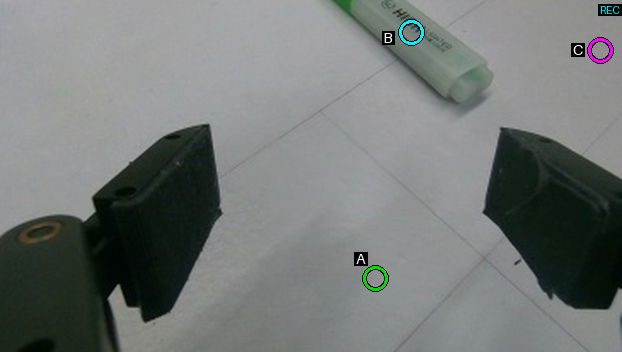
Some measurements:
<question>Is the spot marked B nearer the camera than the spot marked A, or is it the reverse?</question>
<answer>the spot marked A</answer>
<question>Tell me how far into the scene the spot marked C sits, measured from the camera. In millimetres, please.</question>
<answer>roughly 182 mm</answer>
